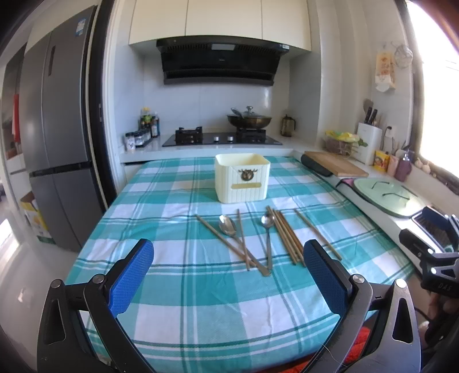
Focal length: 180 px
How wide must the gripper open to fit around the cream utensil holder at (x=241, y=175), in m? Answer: about 0.163m
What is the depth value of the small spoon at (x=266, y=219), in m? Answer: about 0.454m
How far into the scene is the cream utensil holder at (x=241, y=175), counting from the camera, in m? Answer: about 0.516m
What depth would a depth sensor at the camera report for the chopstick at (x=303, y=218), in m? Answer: about 0.481m
